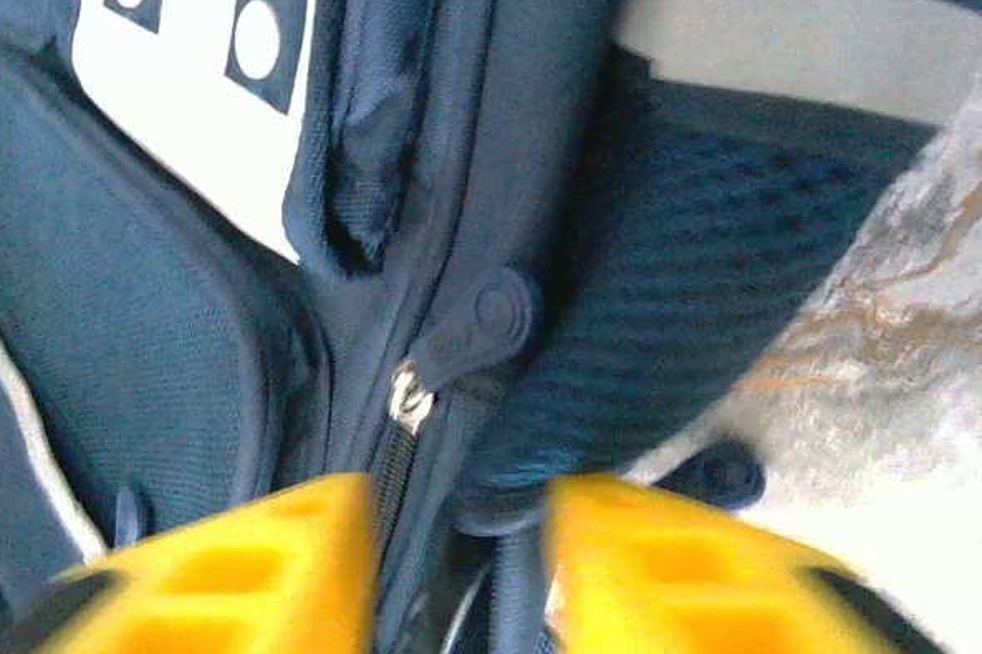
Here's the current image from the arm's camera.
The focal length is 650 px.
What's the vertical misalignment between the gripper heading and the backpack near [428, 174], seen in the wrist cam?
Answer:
Up by 34 millimetres
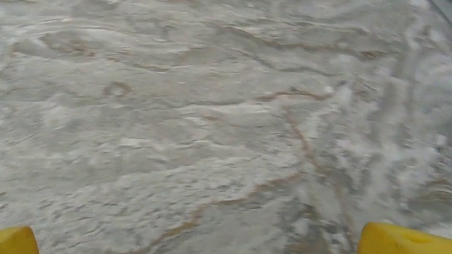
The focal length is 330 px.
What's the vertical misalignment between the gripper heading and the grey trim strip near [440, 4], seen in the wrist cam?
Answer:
Up by 45 millimetres
